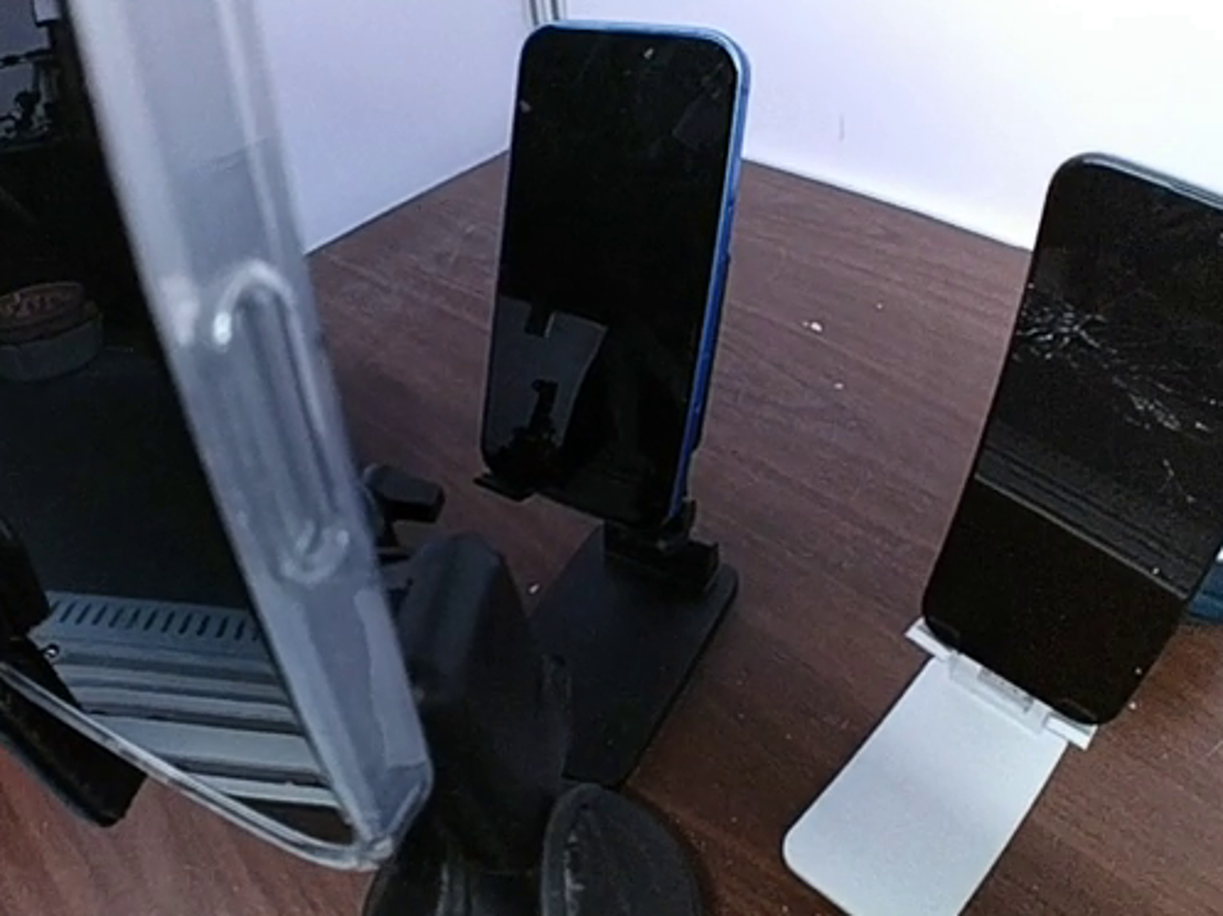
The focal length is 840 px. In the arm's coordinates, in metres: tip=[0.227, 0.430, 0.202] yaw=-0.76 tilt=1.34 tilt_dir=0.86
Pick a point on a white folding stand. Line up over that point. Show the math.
White folding stand: pixel (911, 828)
Going straight down, the gripper lands at: (508, 842)
Offset right in the image ≈ 0.108 m
Offset up in the image ≈ 0.057 m
Image right, in the arm's axes = (cos(yaw), sin(yaw)) = (cos(-0.76), sin(-0.76)) = (0.725, -0.689)
Image up, in the arm's axes = (-sin(yaw), cos(yaw)) = (0.689, 0.725)
Move = offset right × image right + offset up × image up = 0.108 × (0.725, -0.689) + 0.057 × (0.689, 0.725) = (0.118, -0.033) m
New position = tip + move = (0.227, 0.430) + (0.118, -0.033) = (0.345, 0.397) m
Length of the move = √(0.118² + (-0.033)²) = 0.123 m
Lined up before moving (within 0.02 m)? 0.123 ≥ 0.02, so no
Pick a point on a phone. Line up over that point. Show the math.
Phone: pixel (626, 139)
Going straight down, the gripper lands at: (508, 842)
Offset right in the image ≈ 0.038 m
Offset up in the image ≈ 0.179 m
Image right, in the arm's axes = (cos(yaw), sin(yaw)) = (cos(-0.76), sin(-0.76)) = (0.725, -0.689)
Image up, in the arm's axes = (-sin(yaw), cos(yaw)) = (0.689, 0.725)
Move = offset right × image right + offset up × image up = 0.038 × (0.725, -0.689) + 0.179 × (0.689, 0.725) = (0.151, 0.104) m
New position = tip + move = (0.227, 0.430) + (0.151, 0.104) = (0.378, 0.534) m
Length of the move = √(0.151² + 0.104²) = 0.183 m
Lined up before moving (within 0.02 m)? 0.183 ≥ 0.02, so no
